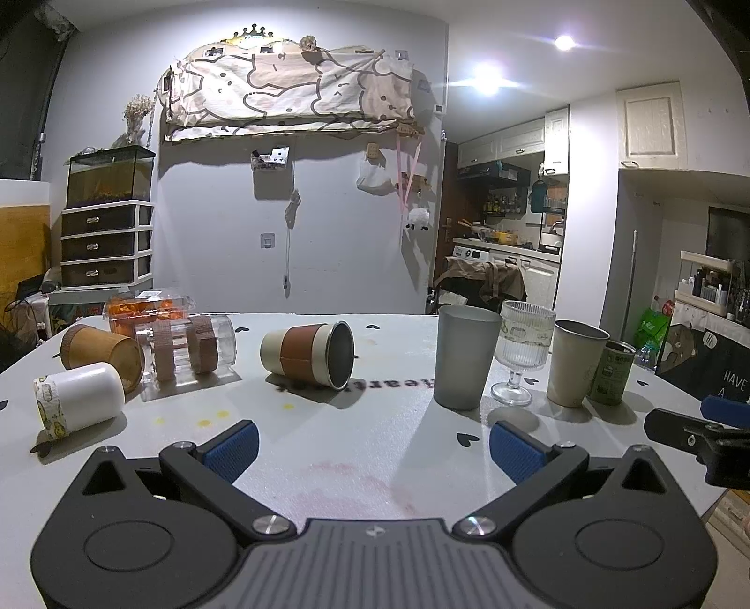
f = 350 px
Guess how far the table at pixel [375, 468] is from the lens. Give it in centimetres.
29.0 cm
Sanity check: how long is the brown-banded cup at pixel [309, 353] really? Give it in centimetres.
12.1 cm
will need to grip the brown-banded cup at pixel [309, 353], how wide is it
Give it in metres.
0.071 m
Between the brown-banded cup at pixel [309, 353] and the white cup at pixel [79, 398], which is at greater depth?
the brown-banded cup
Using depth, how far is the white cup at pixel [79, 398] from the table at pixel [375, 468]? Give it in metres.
0.294 m
